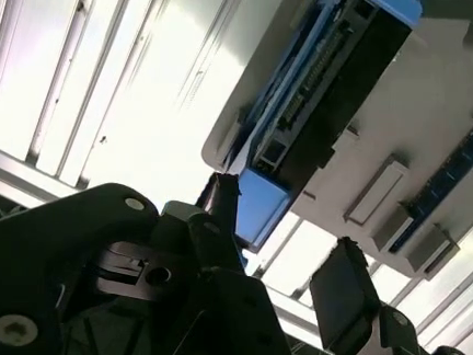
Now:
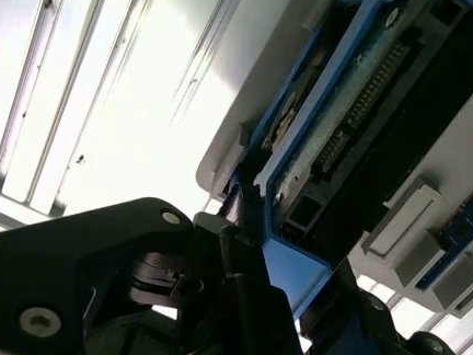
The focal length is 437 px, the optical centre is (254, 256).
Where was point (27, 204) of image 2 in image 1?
[57, 177]
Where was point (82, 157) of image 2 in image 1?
[104, 137]
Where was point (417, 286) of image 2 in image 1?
[390, 250]
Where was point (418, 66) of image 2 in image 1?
[349, 50]
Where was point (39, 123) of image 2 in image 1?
[69, 108]
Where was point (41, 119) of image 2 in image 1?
[70, 105]
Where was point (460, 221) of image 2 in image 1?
[426, 194]
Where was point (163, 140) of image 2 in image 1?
[173, 123]
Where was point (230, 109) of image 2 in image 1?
[230, 96]
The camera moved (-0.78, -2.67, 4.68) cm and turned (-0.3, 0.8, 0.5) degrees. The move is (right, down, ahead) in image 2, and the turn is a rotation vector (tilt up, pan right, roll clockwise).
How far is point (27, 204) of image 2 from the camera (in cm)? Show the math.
Same point in image 1: (57, 177)
Lens distortion: small
Without the rotation = (57, 177) rotated by (0.3, -0.8, -0.5) degrees = (49, 176)
Disparity in y = 176 - 204 = -28 px
Pixels from centre = 176 - 256 = -80 px
Depth = (focal length * move down - pixels from centre * move ahead) / disparity = (437 * (-2.67) - (-80) * 4.68) / (-28) = (-1166.79 - (-374.4)) / (-28) = -792.39 / (-28) = 28.3 cm
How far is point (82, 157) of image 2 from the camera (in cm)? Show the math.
Same point in image 1: (104, 137)
Lens distortion: small
Without the rotation = (104, 137) rotated by (0.3, -0.8, -0.5) degrees = (96, 135)
Disparity in y = 135 - 157 = -22 px
Pixels from centre = 135 - 256 = -121 px
Depth = (focal length * move down - pixels from centre * move ahead) / disparity = (437 * (-2.67) - (-121) * 4.68) / (-22) = (-1166.79 - (-566.28)) / (-22) = -600.51 / (-22) = 27.3 cm
